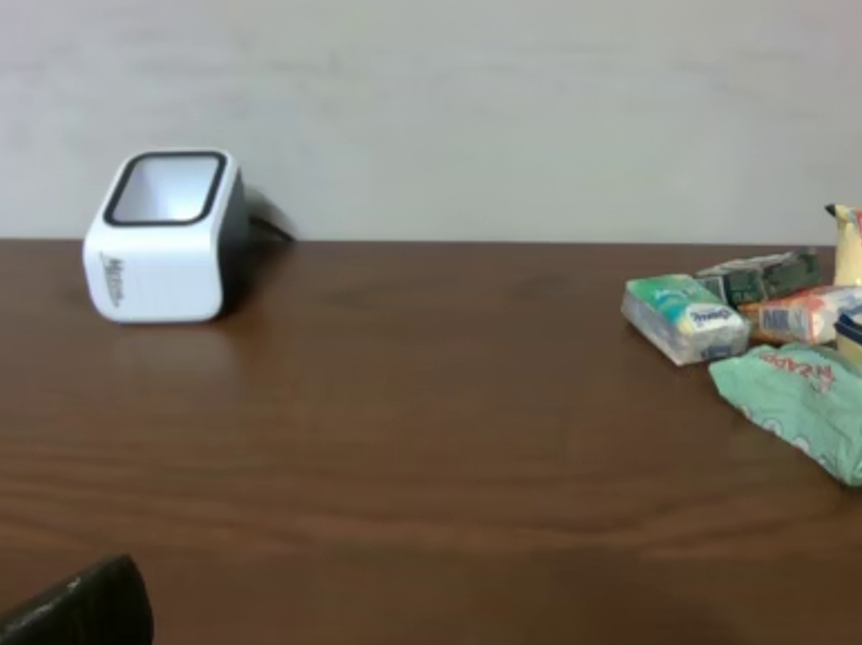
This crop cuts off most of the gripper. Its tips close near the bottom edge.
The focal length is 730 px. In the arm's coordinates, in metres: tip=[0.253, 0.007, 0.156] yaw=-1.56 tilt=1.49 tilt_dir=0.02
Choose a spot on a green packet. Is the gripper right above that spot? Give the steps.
Green packet: pixel (809, 398)
Spot straight below the gripper: below the picture
Offset right in the picture ≈ 0.150 m
Offset up in the picture ≈ 0.246 m
Picture right, in the arm's axes = (cos(yaw), sin(yaw)) = (cos(-1.56), sin(-1.56)) = (0.011, -1.000)
Picture up, in the arm's axes = (-sin(yaw), cos(yaw)) = (1.000, 0.011)
Move = offset right * picture right + offset up * picture up = 0.150 * (0.011, -1.000) + 0.246 * (1.000, 0.011) = (0.248, -0.147) m
Goal = tip + move = (0.253, 0.007) + (0.248, -0.147) = (0.501, -0.140) m
Distance to move = sqrt(0.248^2 + (-0.147)^2) = 0.288 m
Lined up (within 0.02 m)? 0.288 >= 0.02, so no
